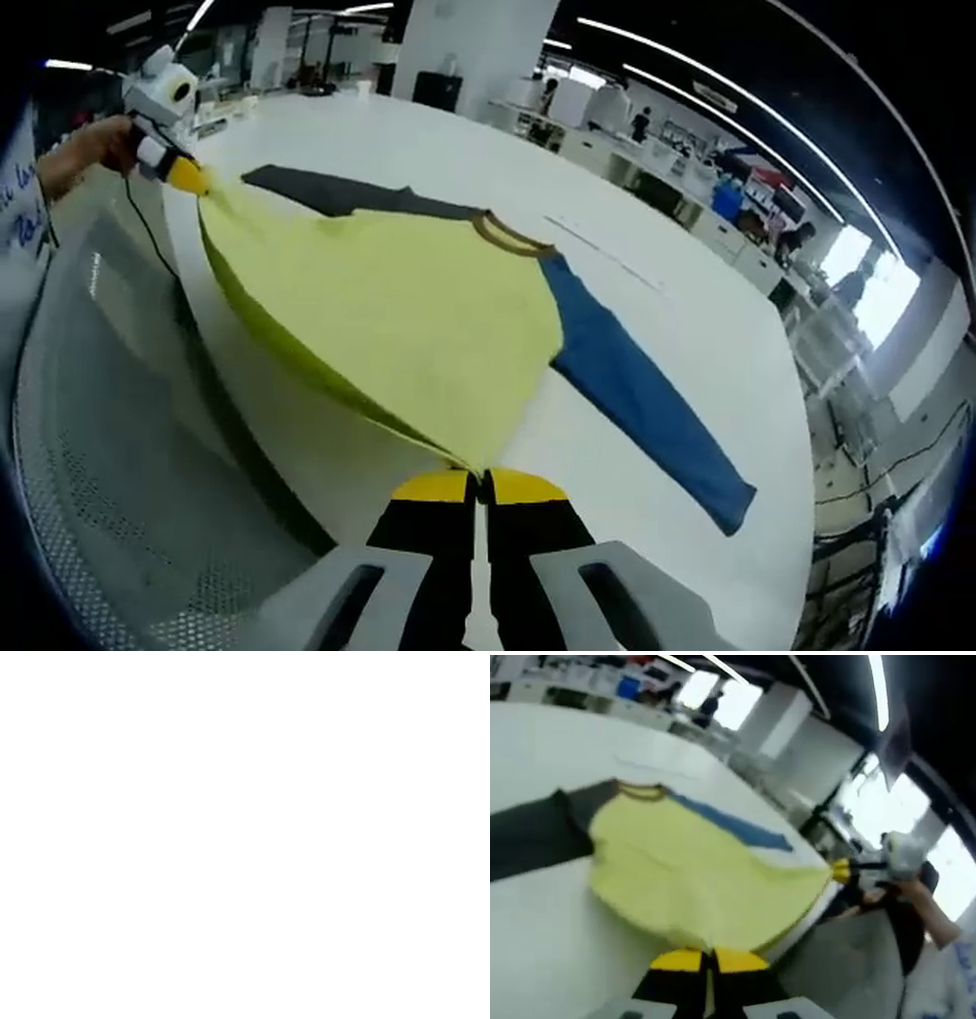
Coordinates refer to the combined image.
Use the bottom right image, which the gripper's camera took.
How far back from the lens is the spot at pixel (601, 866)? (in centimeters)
The camera is separated from the spot at pixel (601, 866) by 22.4cm.
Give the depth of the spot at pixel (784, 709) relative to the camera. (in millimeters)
From the lens, the spot at pixel (784, 709) is about 3870mm away.
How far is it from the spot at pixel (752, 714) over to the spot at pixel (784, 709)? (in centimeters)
Measured in 3D, the distance from the spot at pixel (752, 714) to the spot at pixel (784, 709) is 76.4cm.
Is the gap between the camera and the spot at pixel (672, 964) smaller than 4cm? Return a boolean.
False
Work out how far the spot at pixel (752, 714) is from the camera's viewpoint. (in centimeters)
From where the picture was taken, the spot at pixel (752, 714) is about 430.6cm away.
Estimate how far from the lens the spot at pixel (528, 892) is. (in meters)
From the viewpoint of this photo, the spot at pixel (528, 892) is 0.143m away.
